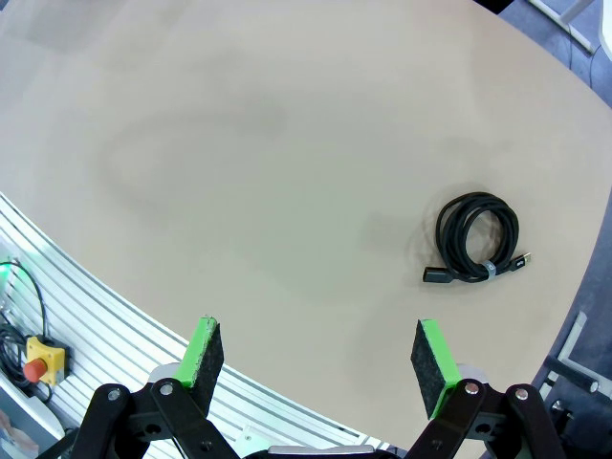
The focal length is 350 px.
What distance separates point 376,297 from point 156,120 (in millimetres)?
345

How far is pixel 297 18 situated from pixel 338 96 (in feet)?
0.42

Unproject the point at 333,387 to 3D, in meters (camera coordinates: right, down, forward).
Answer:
(0.031, 0.177, 0.382)

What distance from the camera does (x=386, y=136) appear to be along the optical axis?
38.3 cm

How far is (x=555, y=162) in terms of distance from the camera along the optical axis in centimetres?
37.6

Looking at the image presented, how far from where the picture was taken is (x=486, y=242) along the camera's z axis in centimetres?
37.9

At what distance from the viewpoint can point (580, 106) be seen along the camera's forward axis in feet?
1.23

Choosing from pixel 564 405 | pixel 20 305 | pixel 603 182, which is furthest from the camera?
pixel 564 405

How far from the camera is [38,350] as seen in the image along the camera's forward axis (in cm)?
48.5

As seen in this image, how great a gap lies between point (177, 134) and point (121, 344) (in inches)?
15.32

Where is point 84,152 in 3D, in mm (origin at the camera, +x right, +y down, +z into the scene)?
(-304, -116, 395)

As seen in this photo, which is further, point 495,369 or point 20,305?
point 20,305

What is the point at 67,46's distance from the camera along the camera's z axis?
15.71 inches

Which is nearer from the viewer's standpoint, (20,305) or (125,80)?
(125,80)

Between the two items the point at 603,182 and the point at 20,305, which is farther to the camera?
the point at 20,305

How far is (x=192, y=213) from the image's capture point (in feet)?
1.27

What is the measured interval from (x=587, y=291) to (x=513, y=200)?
1.40 meters

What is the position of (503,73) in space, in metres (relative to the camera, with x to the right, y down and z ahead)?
(0.266, -0.223, 0.379)

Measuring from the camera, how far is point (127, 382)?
538 millimetres

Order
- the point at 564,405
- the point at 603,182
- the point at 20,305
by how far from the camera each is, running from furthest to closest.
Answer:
the point at 564,405 → the point at 20,305 → the point at 603,182

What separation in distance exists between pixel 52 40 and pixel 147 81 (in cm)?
25.8

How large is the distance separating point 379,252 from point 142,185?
0.30 m

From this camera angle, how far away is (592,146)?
37.3cm
